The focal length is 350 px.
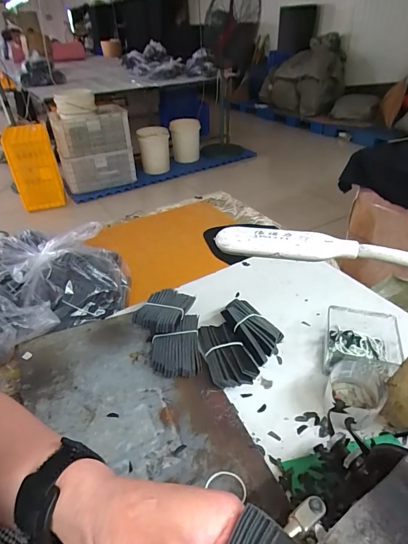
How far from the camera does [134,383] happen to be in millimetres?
492

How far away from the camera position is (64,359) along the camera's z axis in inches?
20.71

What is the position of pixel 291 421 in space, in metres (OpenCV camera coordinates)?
(0.113, 0.191, 0.445)

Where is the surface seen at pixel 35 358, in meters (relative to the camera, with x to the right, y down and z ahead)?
(-0.258, 0.133, 0.530)

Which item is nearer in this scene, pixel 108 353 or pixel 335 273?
pixel 108 353

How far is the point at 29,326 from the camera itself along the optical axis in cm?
55.8

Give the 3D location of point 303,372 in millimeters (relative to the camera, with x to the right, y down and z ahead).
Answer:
(145, 146, 506)

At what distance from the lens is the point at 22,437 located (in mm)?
256

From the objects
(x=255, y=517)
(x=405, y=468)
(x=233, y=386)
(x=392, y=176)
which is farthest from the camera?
(x=392, y=176)

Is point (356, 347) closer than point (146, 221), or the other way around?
point (356, 347)

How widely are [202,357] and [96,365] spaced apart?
0.16 metres

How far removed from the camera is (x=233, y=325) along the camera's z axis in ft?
1.75

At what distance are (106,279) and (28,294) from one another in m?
0.14

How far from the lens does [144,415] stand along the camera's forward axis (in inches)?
17.95

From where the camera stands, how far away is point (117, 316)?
0.59 meters

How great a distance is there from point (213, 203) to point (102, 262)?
20.29 inches

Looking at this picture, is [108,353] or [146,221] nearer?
[108,353]

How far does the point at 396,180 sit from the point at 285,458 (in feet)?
4.65

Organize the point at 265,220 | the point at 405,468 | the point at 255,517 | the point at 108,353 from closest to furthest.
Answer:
the point at 255,517
the point at 405,468
the point at 108,353
the point at 265,220

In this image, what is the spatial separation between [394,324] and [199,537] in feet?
1.48

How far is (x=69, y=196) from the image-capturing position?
2688 mm

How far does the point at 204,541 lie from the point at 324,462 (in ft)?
0.90

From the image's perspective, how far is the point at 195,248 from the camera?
35.33 inches
